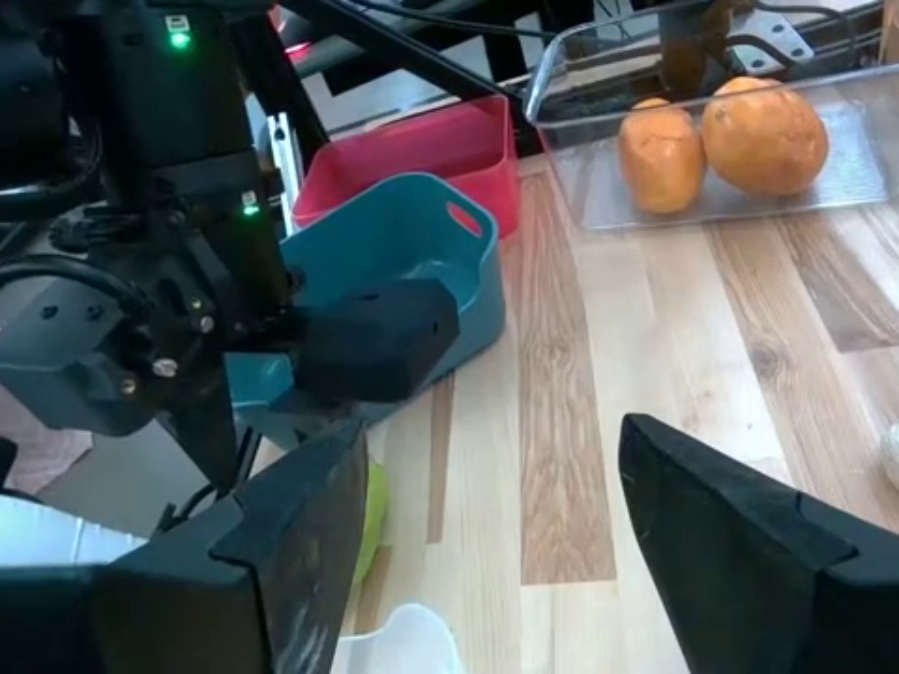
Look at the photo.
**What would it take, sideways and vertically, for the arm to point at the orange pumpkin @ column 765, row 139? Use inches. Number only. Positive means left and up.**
(-7.6, 1.6)

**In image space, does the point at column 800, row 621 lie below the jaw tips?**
yes

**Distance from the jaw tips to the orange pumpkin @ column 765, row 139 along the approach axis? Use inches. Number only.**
11.9

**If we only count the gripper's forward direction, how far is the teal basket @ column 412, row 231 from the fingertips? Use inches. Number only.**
15.3

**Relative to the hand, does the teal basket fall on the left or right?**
left

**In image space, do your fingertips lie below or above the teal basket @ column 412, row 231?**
below

